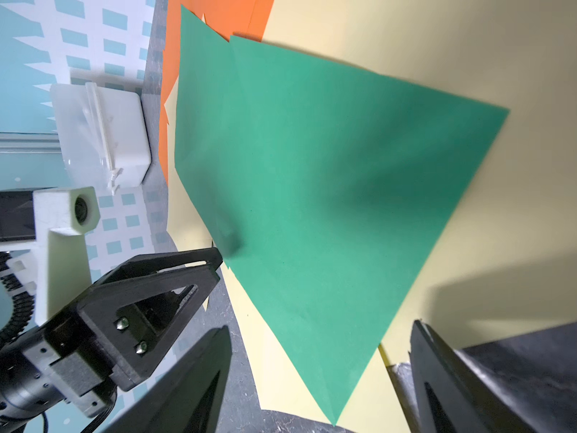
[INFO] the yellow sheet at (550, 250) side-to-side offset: Right 3in.
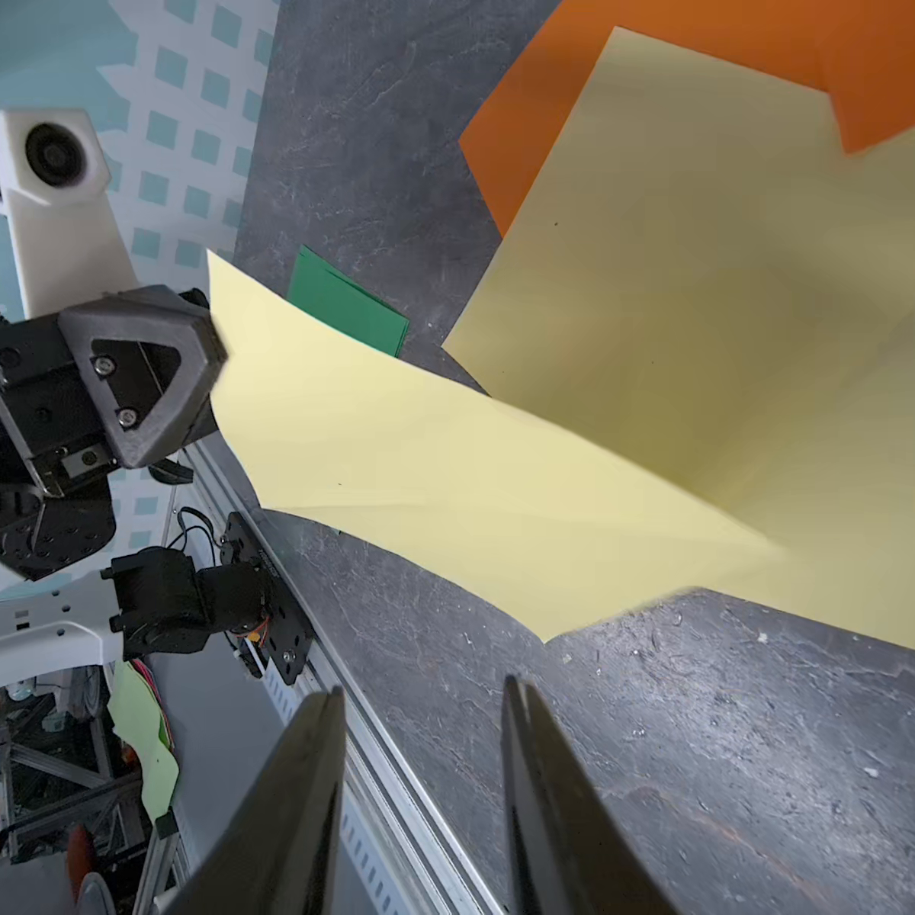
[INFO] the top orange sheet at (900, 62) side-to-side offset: Right 7in.
